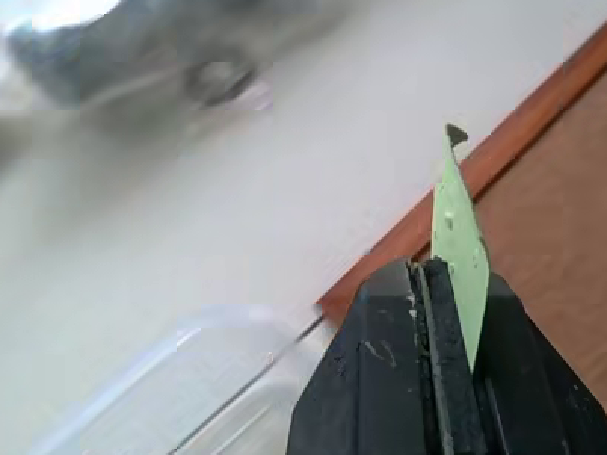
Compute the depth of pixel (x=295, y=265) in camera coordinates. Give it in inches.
10
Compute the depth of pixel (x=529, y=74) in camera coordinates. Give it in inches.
12
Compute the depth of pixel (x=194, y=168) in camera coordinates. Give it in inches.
12
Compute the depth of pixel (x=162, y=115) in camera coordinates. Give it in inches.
13
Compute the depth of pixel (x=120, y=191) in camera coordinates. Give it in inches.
12
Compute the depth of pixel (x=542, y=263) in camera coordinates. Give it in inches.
10
